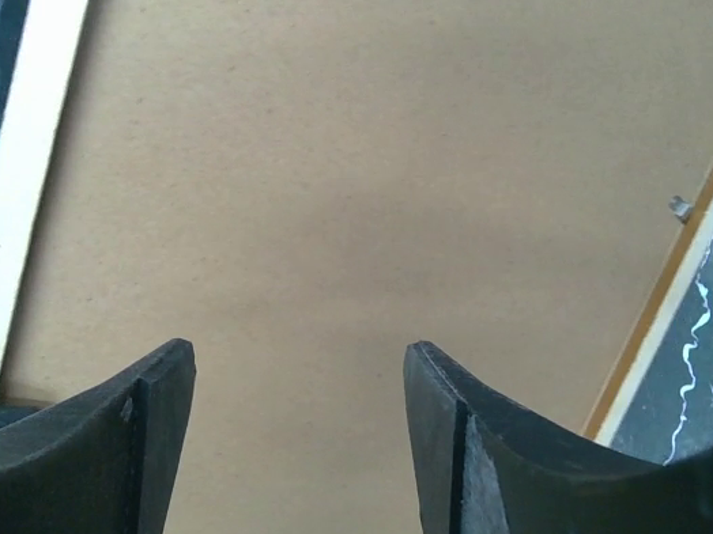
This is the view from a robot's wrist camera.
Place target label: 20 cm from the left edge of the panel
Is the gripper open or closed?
It is open.
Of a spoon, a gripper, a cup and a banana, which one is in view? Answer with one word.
Gripper
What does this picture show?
Two dark gripper fingers are held over a plain brown surface, with a white strip on the left and a wood-edged item with a small metal piece on the right.
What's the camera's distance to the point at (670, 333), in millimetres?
The point at (670, 333) sits about 348 mm away.
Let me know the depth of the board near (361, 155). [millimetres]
It's roughly 242 mm from the lens.
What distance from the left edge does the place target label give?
The label gives 20 cm.
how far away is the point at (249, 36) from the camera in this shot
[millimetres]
212 mm from the camera.
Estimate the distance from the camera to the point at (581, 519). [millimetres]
Roughly 51 mm.
